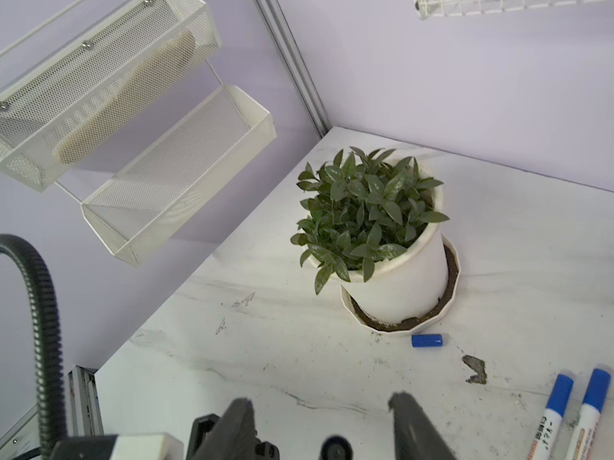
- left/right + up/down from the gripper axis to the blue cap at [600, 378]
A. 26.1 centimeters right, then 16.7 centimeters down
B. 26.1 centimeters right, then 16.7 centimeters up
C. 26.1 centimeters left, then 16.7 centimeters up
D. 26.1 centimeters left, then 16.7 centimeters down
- A
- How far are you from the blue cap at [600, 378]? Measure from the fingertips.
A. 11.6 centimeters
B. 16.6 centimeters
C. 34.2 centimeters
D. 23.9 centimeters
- C
